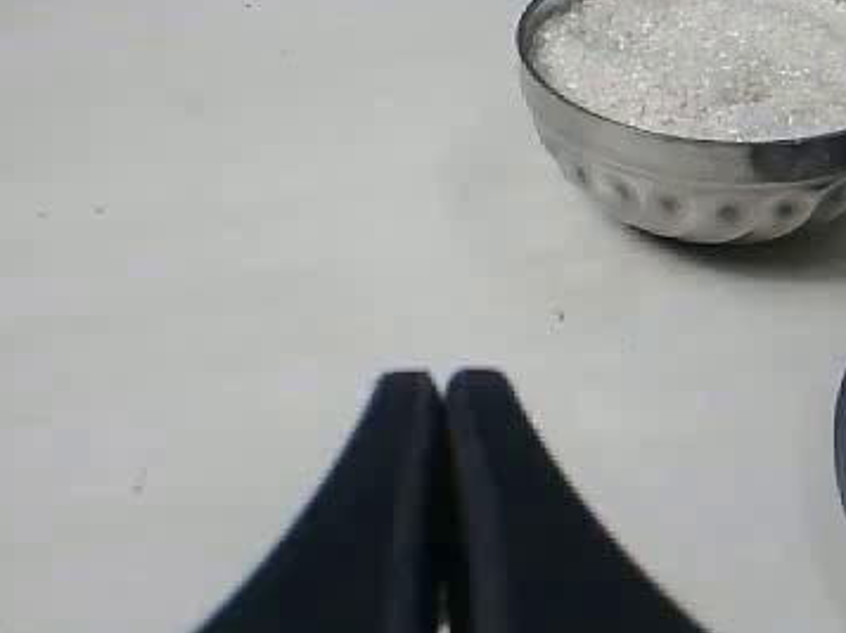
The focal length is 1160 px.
> Check whether the bowl seen at 707,190 lies right of the TCP.
Yes
> In the approach direction, what's the distance between the fingertips and the bowl seen at 707,190?
About 22.1cm
